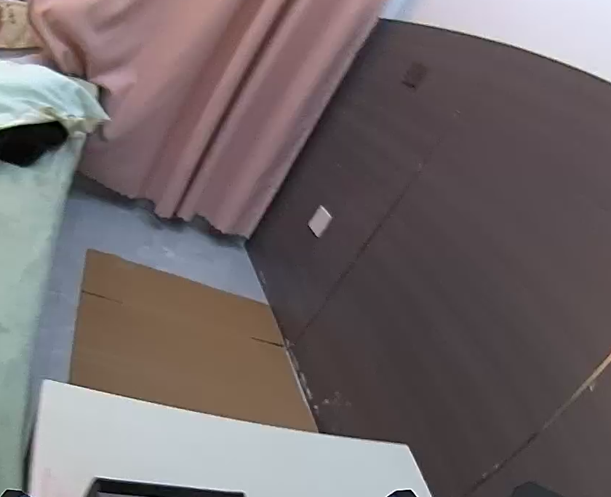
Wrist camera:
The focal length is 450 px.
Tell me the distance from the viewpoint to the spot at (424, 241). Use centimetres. Depth: 113.1 centimetres.
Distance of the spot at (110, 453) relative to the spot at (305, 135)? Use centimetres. approx 160.2 centimetres
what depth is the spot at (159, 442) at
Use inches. 12.6 inches from the camera.
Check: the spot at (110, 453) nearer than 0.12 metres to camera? No
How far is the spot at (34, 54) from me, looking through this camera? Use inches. Approximately 48.4 inches.
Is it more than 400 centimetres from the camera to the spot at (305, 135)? No
